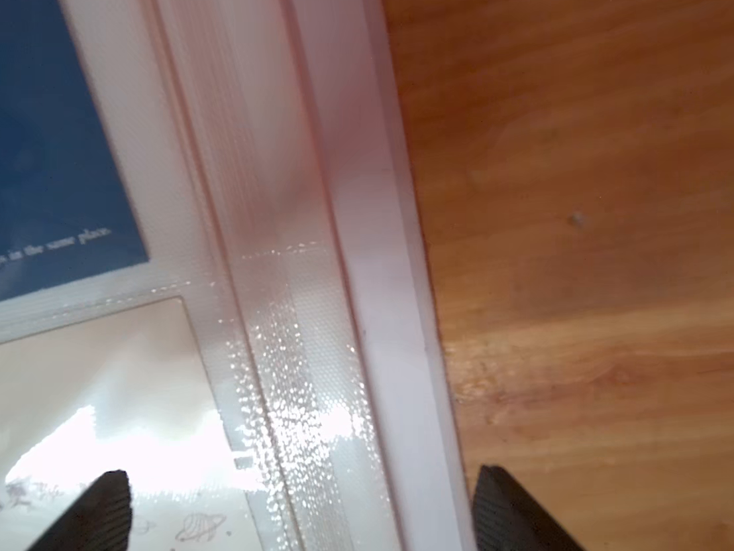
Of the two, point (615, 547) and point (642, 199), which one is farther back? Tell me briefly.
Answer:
Of point (615, 547) and point (642, 199), the one sitting further away is point (615, 547).
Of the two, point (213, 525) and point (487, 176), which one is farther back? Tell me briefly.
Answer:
Of point (213, 525) and point (487, 176), the one sitting further away is point (213, 525).
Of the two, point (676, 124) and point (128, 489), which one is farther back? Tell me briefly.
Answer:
Of point (676, 124) and point (128, 489), the one sitting further away is point (676, 124).
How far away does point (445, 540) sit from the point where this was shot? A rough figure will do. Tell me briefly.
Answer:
From the lens, point (445, 540) is about 15cm away.
